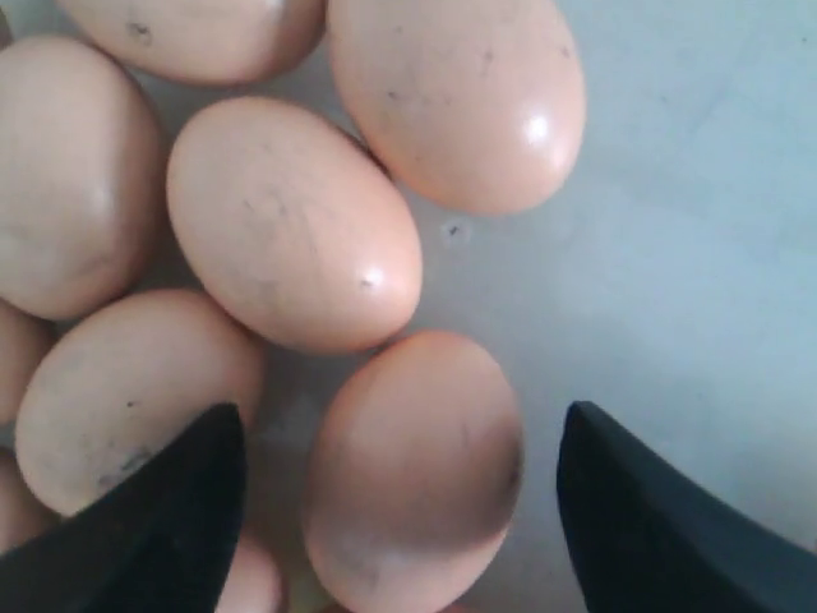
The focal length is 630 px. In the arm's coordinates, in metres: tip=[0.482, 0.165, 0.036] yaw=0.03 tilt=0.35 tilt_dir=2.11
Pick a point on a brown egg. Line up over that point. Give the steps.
Brown egg: pixel (414, 473)
Spot straight below the gripper: (403, 447)
Error right in the picture ~ 0.004 m
Error up in the picture ~ 0.000 m
Picture right, in the arm's axes = (cos(yaw), sin(yaw)) = (cos(0.03), sin(0.03)) = (1.000, 0.030)
Picture up, in the arm's axes = (-sin(yaw), cos(yaw)) = (-0.030, 1.000)
Move = error right * picture right + error up * picture up = 0.004 * (1.000, 0.030) + 0.000 * (-0.030, 1.000) = (0.004, 0.000) m
New position = tip + move = (0.482, 0.165) + (0.004, 0.000) = (0.486, 0.165) m
Length of the move = sqrt(0.004**2 + 0.000**2) = 0.004 m
Already lined up (within 0.02 m)? 0.004 < 0.02, so yes
